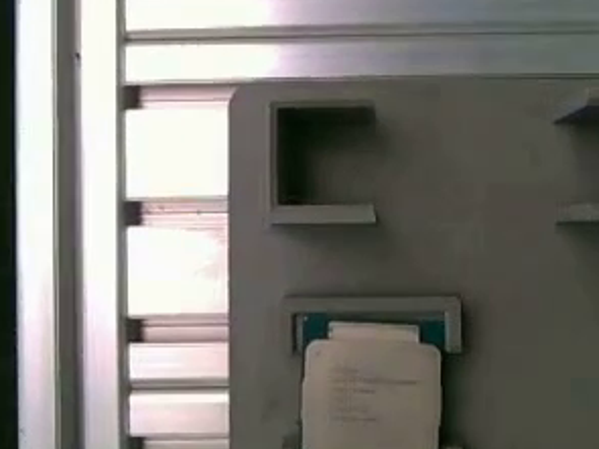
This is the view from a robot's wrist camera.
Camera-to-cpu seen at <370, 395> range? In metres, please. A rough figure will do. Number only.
0.25

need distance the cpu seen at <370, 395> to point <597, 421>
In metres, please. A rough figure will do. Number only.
0.08

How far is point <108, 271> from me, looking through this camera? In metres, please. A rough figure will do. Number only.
0.28

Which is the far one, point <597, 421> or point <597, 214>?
point <597, 421>

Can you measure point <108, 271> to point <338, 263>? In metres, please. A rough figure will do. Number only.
0.08

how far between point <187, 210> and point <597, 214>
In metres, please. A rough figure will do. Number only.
0.14

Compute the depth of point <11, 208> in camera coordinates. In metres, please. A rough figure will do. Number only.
1.14

